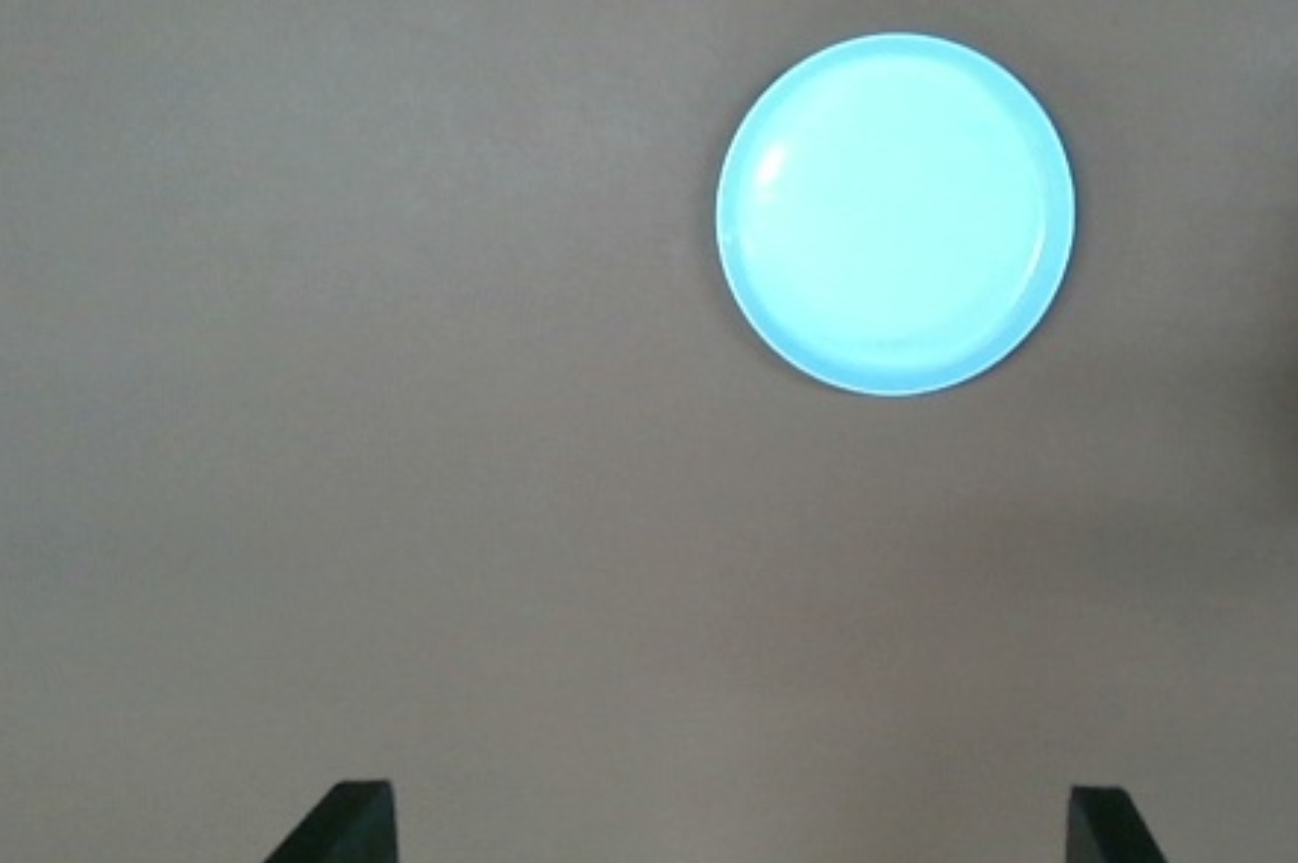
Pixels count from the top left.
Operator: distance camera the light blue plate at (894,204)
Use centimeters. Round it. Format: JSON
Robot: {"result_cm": 60}
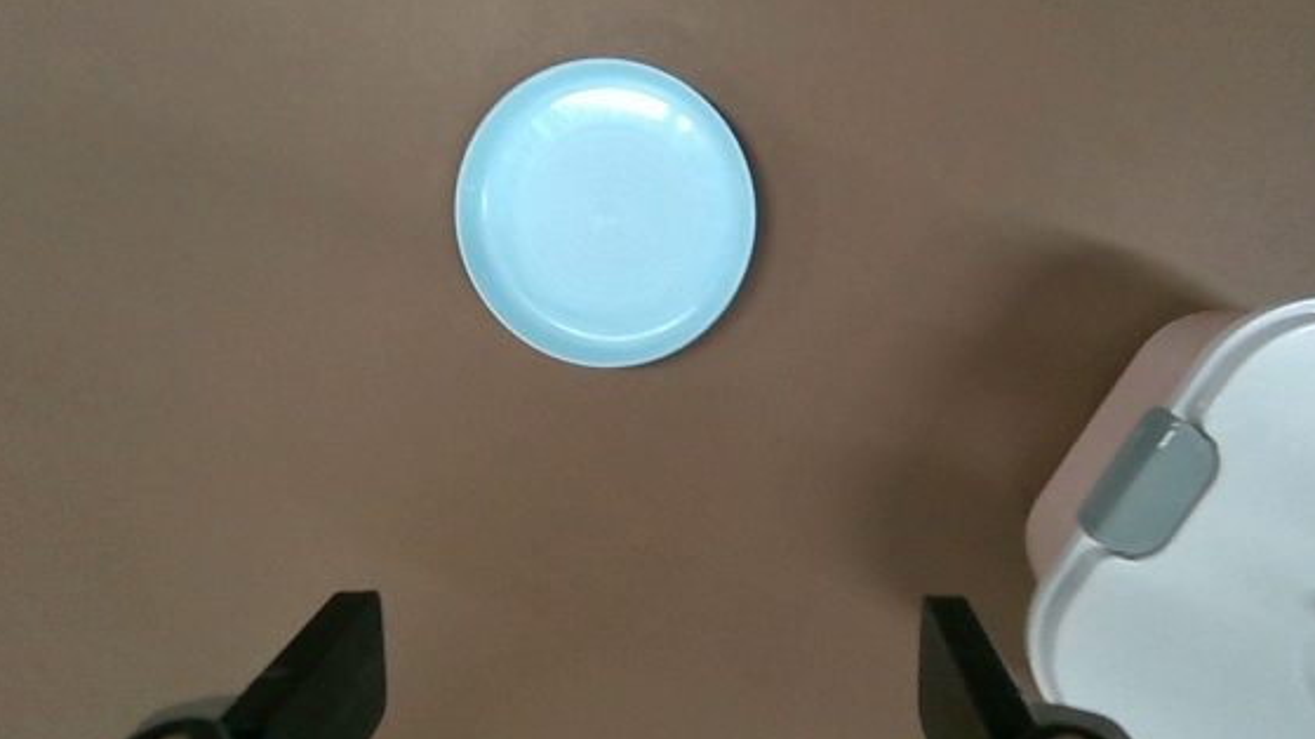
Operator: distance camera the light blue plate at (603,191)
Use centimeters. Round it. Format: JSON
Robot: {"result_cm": 56}
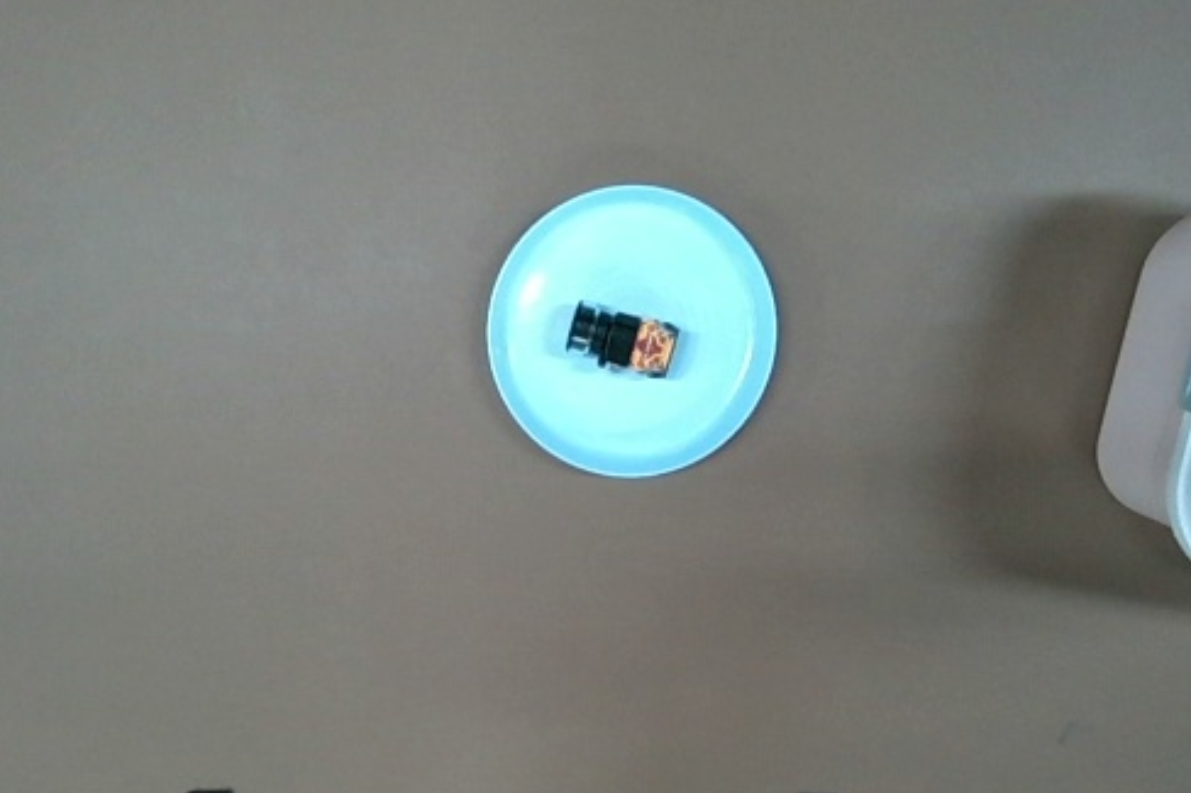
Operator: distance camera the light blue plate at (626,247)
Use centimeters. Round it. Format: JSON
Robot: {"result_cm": 61}
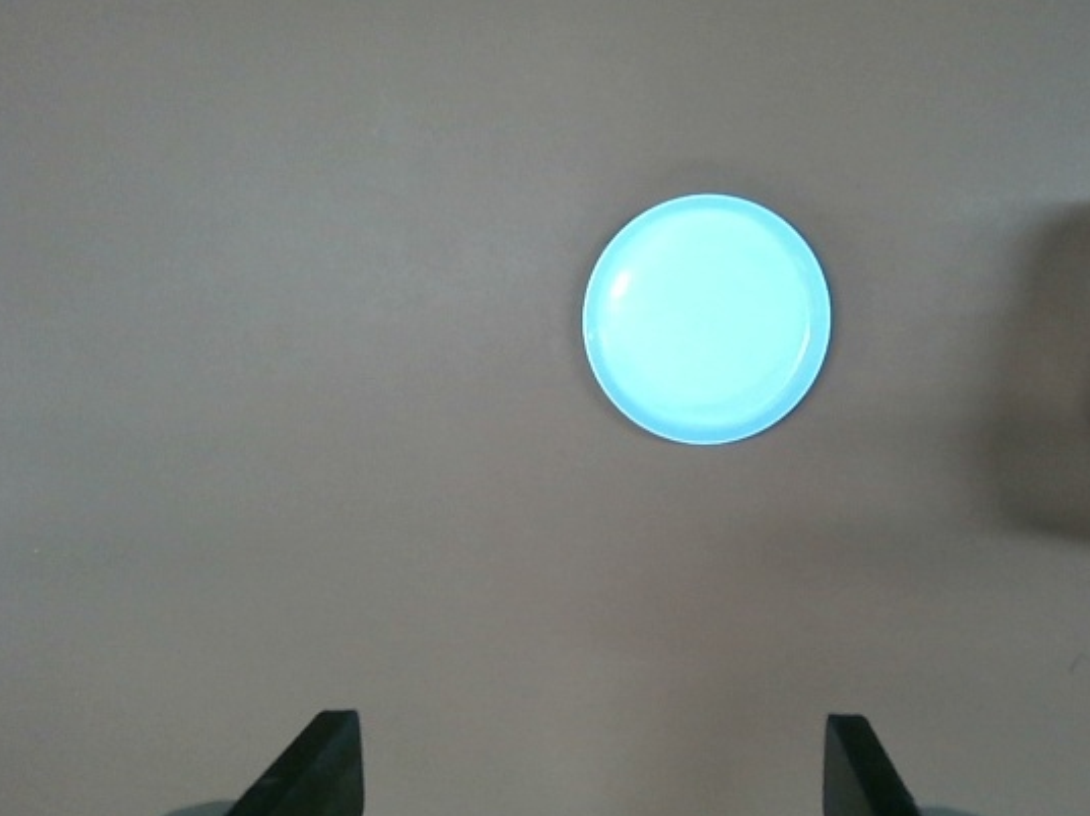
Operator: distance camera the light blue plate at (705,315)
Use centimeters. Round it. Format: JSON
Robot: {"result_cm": 60}
